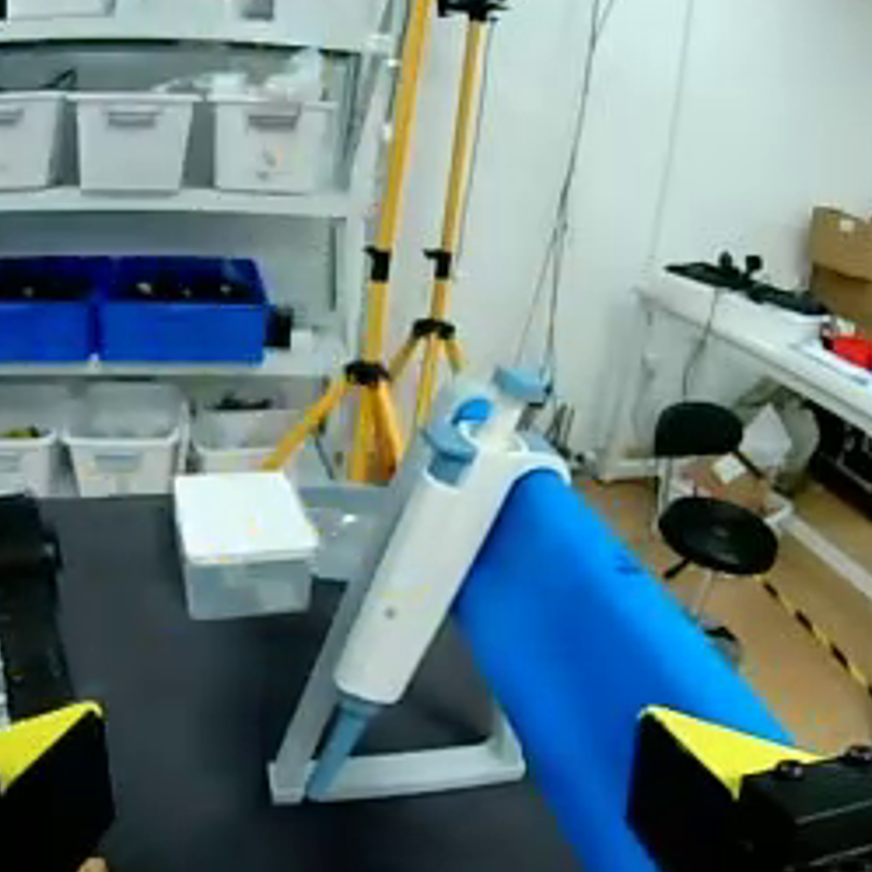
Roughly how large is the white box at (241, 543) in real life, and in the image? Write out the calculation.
Physical span ~ 10.8 cm
Endpoints: (182, 550), (318, 536)
Span in the image = sqrt((318 - 182)**2 + (550 - 536)**2) = 137 px
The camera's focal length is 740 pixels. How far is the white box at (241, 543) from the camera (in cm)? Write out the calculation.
Distance from the camera = focal length * physical span / span in the image = 740 * 10.8 / 137 = 58.3 cm
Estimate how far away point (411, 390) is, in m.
2.44
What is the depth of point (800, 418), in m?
2.69
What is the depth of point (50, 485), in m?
1.82
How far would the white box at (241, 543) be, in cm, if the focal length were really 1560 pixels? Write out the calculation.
Distance from the camera = focal length * physical span / span in the image = 1560 * 10.8 / 137 = 123.0 cm
